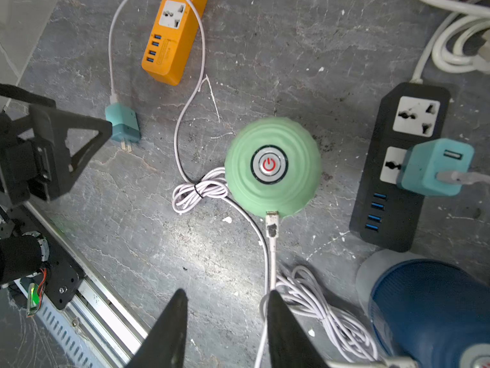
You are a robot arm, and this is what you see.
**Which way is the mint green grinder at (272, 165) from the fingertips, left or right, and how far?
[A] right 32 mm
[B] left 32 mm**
A

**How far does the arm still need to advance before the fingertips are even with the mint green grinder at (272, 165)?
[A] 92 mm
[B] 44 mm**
A

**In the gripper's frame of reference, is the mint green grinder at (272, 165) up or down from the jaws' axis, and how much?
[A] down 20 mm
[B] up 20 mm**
B

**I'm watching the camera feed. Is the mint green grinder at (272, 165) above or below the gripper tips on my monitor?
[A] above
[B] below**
A

